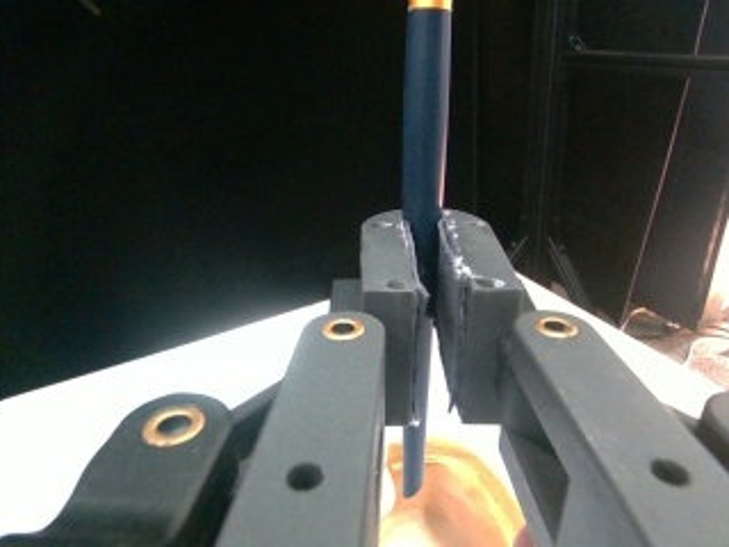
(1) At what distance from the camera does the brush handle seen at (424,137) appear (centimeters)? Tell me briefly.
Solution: It's roughly 9.8 cm from the lens.
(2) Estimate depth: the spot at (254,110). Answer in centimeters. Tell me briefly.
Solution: The depth is 103.0 cm.
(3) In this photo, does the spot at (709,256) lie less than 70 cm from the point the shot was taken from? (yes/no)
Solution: no
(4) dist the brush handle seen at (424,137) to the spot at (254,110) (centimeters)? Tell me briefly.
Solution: Estimated: 101.0 cm.
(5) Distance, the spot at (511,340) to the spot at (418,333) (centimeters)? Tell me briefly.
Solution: roughly 2.0 cm
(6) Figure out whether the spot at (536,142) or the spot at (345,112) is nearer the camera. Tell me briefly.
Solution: The nearer one is the spot at (345,112).
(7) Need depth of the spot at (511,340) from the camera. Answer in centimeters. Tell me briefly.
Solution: About 7.5 cm.
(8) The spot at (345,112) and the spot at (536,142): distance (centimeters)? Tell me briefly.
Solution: Best guess: 55.5 cm.
